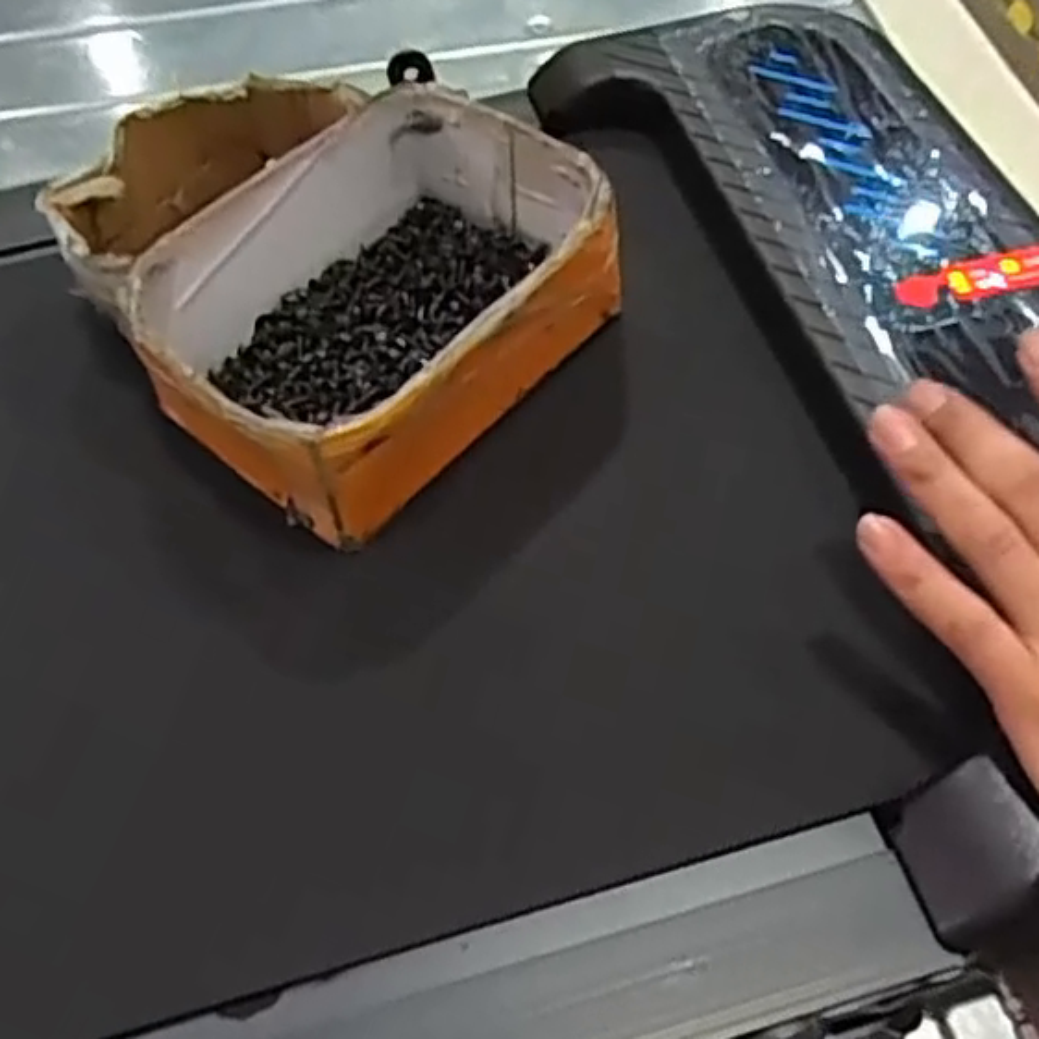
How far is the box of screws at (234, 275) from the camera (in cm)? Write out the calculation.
Opposite edges: (222, 462), (574, 146)
True size ≈ 20.8 cm
Apparent size = √((574 − 222)² + (462 − 146)²) = 473 px
Focal length ≈ 1110 px
Depth = focal length × true size / apparent size = 1110 × 20.8 / 473 = 48.8 cm
